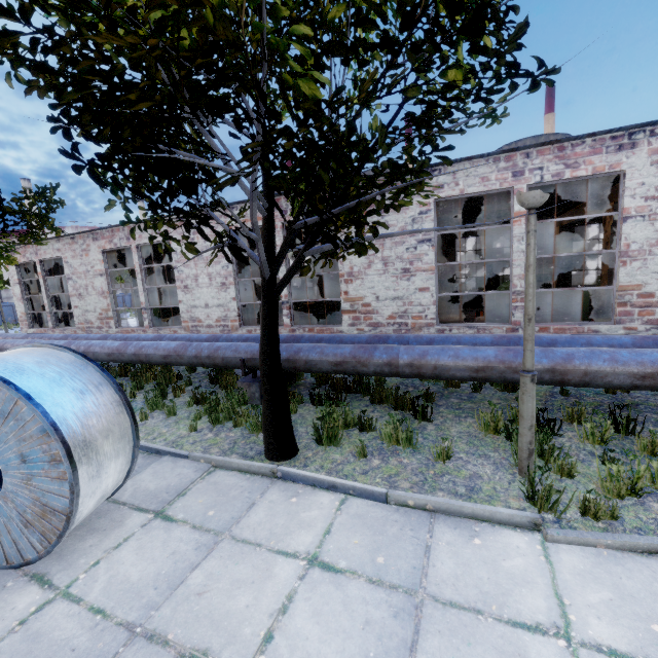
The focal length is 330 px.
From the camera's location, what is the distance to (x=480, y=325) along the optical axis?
8.23 metres

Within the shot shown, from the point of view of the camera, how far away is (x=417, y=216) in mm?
8258

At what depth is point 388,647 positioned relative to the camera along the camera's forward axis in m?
2.32

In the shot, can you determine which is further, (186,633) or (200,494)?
(200,494)

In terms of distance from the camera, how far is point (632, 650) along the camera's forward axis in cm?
220

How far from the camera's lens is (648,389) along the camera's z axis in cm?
446

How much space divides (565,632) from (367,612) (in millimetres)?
1398

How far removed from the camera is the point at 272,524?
3.56 m

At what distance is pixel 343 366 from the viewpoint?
238 inches

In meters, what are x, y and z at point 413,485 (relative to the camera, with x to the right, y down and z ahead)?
(1.04, 1.92, 4.03)

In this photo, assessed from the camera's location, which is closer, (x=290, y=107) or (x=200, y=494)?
(x=290, y=107)

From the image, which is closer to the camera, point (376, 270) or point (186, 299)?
point (376, 270)

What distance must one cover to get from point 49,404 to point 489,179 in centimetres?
873

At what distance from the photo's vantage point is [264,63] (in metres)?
2.84

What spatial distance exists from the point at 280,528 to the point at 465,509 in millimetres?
1958

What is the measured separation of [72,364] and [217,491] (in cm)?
225

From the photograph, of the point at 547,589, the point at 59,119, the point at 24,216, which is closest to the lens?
the point at 547,589

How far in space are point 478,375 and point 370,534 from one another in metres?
3.01

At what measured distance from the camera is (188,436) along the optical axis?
5.80 m

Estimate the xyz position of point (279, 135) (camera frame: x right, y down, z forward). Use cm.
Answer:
(-36, -141, 240)

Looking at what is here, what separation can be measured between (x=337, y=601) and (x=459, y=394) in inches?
196

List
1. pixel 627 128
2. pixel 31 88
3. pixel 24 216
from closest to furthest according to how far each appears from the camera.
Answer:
1. pixel 31 88
2. pixel 627 128
3. pixel 24 216

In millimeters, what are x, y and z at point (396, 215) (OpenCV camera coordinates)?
(1730, -2919, 8453)
